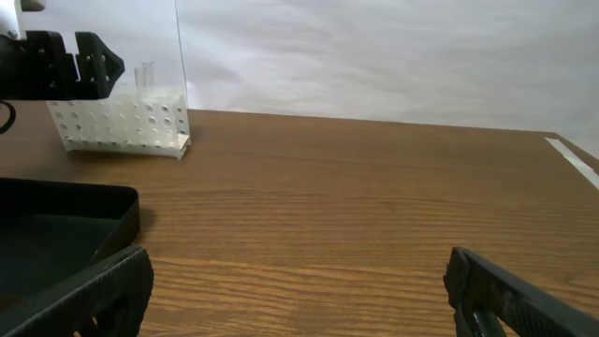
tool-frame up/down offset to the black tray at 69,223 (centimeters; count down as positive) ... 13.6
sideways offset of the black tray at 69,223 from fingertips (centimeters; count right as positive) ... -25.6
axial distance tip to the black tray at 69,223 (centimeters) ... 19.0
